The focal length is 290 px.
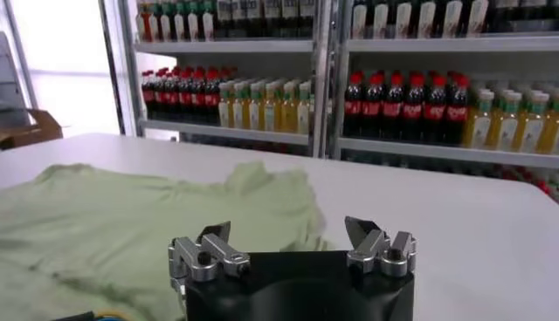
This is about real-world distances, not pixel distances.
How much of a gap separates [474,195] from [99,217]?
61.6cm

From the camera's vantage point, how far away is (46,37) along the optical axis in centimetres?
224.9

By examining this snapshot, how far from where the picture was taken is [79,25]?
2.12 meters

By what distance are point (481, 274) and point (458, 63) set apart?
1.12 metres

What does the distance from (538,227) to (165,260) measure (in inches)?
20.24

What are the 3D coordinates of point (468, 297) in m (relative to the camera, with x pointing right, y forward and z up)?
(0.194, 0.295, -0.141)

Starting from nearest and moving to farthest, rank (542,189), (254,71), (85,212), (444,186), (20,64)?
(85,212) < (444,186) < (542,189) < (254,71) < (20,64)

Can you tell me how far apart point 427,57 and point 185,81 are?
1.05m

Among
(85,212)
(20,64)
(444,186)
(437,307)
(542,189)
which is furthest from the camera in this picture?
(20,64)

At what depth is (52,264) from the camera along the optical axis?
322mm

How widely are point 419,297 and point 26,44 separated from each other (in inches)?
126.89

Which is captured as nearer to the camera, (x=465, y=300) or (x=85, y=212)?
(x=465, y=300)

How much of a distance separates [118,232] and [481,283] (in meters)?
0.45

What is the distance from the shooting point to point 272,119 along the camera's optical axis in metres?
1.19

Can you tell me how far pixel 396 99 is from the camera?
1013mm

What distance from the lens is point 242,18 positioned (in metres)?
1.15

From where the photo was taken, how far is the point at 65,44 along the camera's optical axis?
2.22 m

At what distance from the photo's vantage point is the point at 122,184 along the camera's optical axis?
0.53 metres

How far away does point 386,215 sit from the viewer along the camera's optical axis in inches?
17.51

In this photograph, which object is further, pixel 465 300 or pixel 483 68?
pixel 483 68

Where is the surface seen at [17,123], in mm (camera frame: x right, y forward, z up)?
(-2289, 2452, 330)

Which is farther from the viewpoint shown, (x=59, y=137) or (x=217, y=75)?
(x=59, y=137)

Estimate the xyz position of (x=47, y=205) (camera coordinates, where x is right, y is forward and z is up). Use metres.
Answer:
(-0.374, 0.451, -0.070)
